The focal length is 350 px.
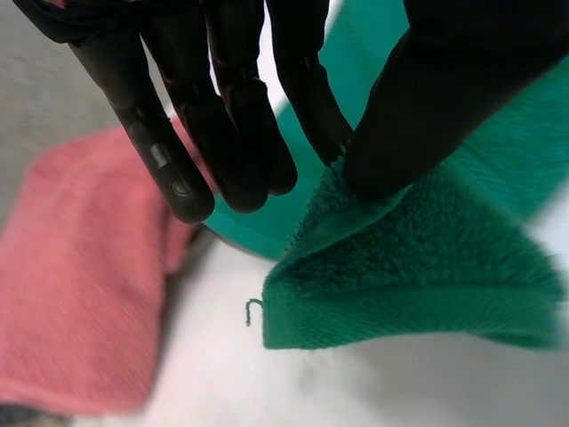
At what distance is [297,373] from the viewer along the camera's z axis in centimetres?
22.2

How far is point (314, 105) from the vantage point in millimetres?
145

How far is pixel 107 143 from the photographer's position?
1.266 ft

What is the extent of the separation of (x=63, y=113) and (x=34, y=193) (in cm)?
27.6

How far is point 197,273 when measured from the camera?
12.62 inches

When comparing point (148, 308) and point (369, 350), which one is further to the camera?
point (148, 308)

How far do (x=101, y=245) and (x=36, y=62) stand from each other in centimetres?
42.7

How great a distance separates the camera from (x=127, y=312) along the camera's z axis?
0.942 ft

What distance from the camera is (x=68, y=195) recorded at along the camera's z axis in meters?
0.323

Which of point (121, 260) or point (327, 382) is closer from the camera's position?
point (327, 382)

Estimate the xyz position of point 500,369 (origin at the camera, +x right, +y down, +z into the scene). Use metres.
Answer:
(0.108, 0.077, 0.174)

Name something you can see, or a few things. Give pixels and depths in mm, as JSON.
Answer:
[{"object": "orange towel", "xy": [80, 285], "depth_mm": 288}]

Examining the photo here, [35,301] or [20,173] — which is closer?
[35,301]

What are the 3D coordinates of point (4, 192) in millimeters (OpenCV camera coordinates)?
(-457, -39, 564)

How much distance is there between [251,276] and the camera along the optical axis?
290mm

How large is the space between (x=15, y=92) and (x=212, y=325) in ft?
1.690

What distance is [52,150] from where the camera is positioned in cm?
38.9

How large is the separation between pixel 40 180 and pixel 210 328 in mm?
256
